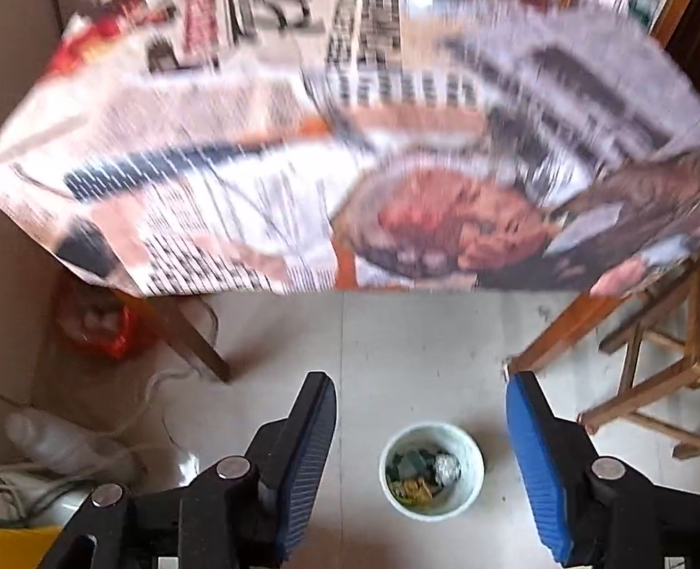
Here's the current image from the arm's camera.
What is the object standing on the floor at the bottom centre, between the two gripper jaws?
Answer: A round, pale waste bin
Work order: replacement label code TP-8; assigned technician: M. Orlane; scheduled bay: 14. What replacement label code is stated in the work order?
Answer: TP-8
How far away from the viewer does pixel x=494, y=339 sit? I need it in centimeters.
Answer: 97.1 cm
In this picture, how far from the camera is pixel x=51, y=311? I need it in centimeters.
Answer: 89.3 cm
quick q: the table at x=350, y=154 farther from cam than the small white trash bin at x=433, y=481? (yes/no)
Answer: no
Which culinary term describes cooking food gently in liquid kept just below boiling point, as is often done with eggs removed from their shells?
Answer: Poaching
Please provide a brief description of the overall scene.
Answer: A gripper with two jaws is positioned in front of a table draped with a cover printed in a newspaper-style collage. Beneath it is a pale tiled floor, with wooden furniture legs on the right and cables and assorted items on the left.
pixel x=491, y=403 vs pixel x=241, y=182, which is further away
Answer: pixel x=491, y=403
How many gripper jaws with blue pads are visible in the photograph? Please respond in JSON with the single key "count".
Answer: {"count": 2}
